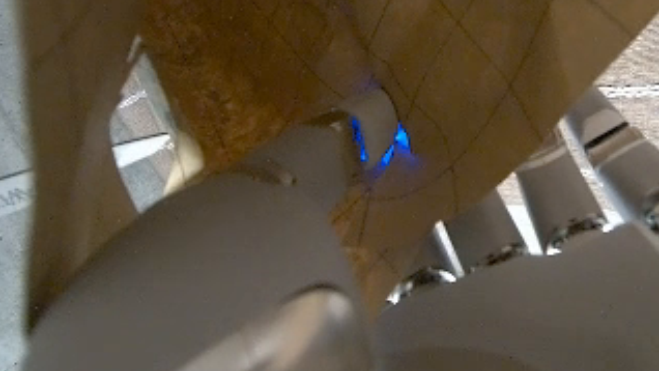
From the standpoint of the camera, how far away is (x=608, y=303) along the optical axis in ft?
0.19

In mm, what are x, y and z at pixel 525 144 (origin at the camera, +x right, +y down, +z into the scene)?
(50, -9, 109)

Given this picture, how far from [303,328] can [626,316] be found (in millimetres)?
41

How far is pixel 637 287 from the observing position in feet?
0.19

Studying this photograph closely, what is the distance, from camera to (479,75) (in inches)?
4.64

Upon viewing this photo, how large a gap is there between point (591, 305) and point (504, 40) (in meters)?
0.07

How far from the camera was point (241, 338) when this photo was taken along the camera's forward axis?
5.4cm

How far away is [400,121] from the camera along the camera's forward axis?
0.457 ft

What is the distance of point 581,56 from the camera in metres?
0.10

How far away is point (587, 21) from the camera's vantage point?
93 mm

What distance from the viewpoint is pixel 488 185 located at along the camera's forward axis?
11.9cm

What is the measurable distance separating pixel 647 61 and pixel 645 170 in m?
0.43

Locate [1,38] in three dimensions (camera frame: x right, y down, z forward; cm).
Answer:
(-52.6, -23.2, 90.7)

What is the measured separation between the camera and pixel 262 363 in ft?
0.18

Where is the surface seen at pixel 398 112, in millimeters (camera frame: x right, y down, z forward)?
(22, -21, 140)

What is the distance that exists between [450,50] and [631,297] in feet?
0.28

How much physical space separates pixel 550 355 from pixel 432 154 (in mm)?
81
